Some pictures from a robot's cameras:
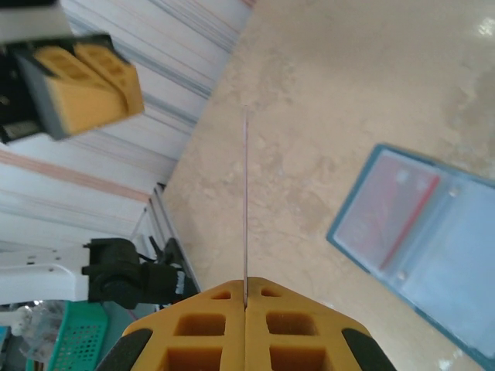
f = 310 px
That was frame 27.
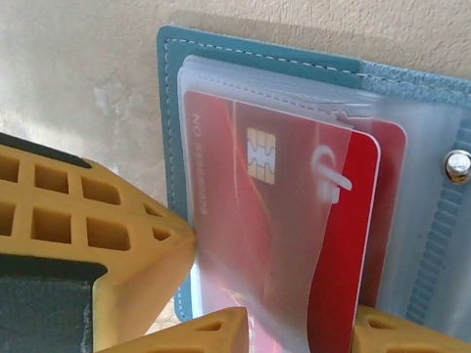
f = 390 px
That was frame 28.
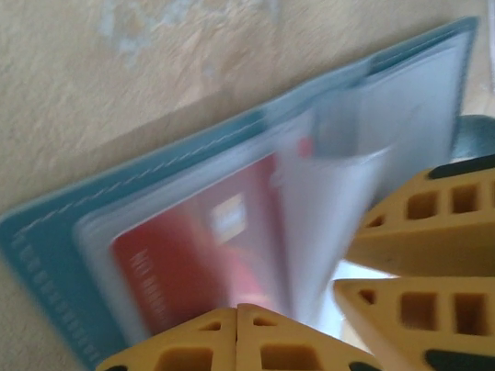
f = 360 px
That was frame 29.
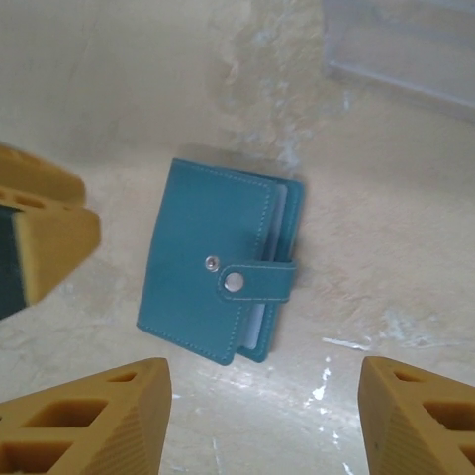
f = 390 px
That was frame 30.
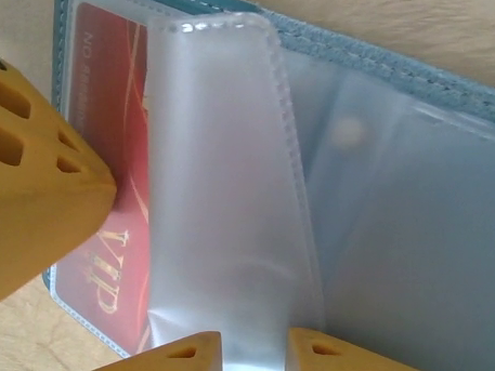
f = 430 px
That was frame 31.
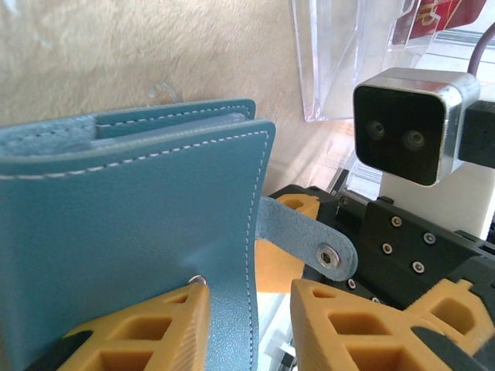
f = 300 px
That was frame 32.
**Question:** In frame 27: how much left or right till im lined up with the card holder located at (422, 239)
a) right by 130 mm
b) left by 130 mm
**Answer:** a

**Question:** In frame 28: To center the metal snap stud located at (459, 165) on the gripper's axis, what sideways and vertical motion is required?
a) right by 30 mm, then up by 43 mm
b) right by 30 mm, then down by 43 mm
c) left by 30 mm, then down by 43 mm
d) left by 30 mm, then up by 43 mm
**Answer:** a

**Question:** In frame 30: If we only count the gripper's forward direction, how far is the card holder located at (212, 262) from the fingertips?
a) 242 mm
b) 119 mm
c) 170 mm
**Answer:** b

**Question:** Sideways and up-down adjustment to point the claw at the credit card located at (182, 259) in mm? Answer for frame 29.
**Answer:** Left by 13 mm, then up by 20 mm.

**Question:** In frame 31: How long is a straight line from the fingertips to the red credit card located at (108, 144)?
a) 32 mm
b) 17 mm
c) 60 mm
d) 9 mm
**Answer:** c

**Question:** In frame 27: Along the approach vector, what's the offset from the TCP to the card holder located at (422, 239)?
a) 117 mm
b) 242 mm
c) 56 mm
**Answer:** a

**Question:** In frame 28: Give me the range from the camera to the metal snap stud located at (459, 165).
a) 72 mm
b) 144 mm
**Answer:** a

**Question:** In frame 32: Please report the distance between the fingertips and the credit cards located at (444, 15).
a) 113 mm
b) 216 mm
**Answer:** b

